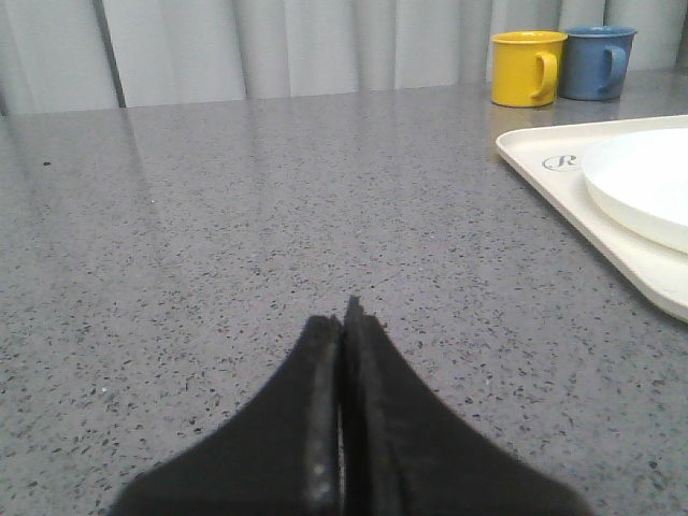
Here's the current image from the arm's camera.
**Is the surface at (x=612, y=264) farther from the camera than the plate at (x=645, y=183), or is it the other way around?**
It would be the plate at (x=645, y=183).

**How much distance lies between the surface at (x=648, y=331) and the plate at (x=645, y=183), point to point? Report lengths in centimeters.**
Approximately 16.8 centimeters.

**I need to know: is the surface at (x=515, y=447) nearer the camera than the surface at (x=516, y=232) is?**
yep

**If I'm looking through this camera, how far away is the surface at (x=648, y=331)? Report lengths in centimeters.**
It's 22.8 centimeters away.

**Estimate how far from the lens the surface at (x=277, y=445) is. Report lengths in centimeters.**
Close to 6.8 centimeters.

